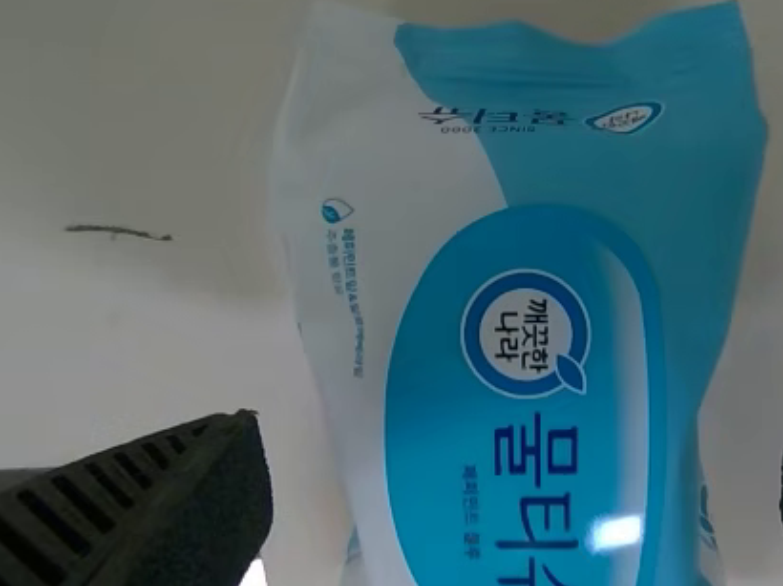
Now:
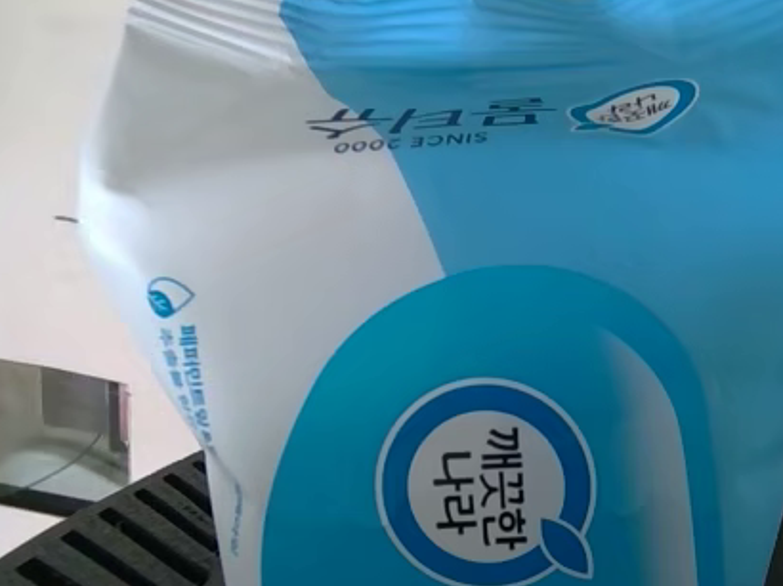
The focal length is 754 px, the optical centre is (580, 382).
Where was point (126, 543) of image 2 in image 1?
on the gripper
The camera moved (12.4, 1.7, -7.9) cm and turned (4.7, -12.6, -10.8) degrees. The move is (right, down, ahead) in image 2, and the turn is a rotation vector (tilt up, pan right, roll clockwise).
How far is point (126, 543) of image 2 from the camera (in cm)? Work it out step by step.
Match in image 1: it moves with the camera, so can't triangulate
Estimated depth ≈ 8.1 cm
